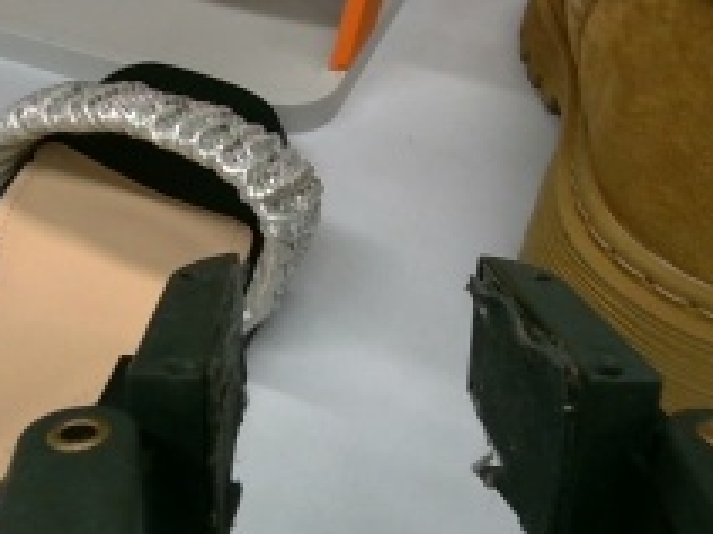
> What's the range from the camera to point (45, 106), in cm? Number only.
18.7
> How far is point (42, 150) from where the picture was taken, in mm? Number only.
214
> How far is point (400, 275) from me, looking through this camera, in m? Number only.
0.219
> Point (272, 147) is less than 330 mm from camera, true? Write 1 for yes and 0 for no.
1
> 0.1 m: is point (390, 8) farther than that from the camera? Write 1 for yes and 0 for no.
1
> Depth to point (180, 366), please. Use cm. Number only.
7.3
